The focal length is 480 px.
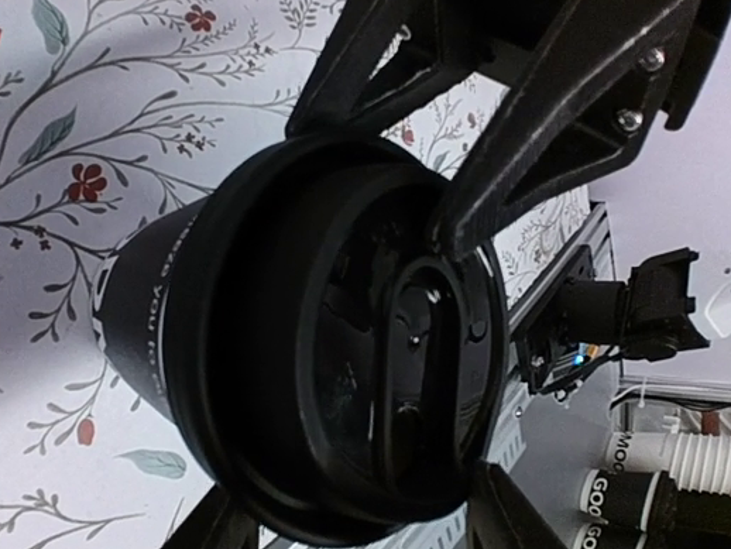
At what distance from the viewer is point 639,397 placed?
63.5 cm

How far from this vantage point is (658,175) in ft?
1.738

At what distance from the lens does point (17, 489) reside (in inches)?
5.13

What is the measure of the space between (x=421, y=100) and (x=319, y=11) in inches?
5.21

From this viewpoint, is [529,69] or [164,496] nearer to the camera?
[529,69]

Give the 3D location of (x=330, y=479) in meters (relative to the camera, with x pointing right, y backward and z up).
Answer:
(-0.005, -0.068, -0.031)

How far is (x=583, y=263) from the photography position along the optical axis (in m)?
0.483

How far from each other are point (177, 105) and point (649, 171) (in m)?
0.573

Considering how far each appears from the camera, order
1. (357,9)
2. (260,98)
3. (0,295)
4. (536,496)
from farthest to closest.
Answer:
(536,496) > (260,98) > (0,295) > (357,9)

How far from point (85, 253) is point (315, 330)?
0.126 metres

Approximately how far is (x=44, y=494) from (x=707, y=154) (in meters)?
0.670

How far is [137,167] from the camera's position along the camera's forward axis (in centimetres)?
16.4

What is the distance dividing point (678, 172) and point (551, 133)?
568 millimetres

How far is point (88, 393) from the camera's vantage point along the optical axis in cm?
15.3

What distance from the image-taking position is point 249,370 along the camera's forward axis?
0.225 ft

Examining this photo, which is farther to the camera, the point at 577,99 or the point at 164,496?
the point at 164,496

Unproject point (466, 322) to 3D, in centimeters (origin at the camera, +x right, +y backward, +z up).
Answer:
(2.1, -9.8, -1.0)

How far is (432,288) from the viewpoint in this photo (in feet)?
0.314

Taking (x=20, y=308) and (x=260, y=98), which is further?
(x=260, y=98)

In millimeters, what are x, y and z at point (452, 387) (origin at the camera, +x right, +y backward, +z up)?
(18, -95, -23)

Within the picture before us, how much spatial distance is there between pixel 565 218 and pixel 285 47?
14.10 inches

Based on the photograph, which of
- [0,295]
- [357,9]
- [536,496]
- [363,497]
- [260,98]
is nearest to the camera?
[363,497]

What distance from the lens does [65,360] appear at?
0.481ft
